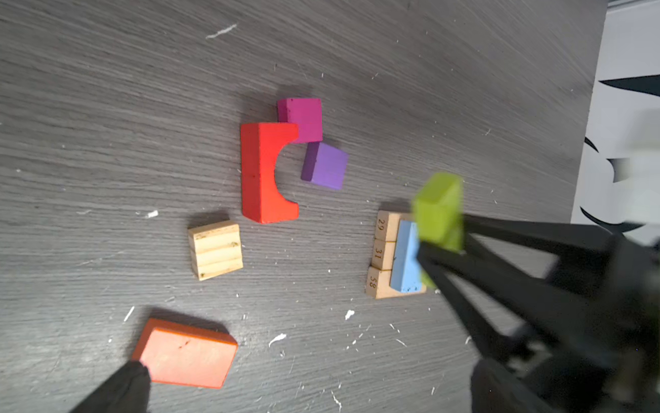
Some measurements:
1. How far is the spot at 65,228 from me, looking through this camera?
Estimated at 0.173 metres.
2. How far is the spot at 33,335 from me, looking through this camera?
Estimated at 0.171 metres.
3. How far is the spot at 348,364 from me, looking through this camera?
Estimated at 0.328 metres.
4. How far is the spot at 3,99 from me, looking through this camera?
Estimated at 0.149 metres.
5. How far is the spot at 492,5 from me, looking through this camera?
Estimated at 0.403 metres.
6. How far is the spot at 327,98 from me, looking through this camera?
Estimated at 0.270 metres.
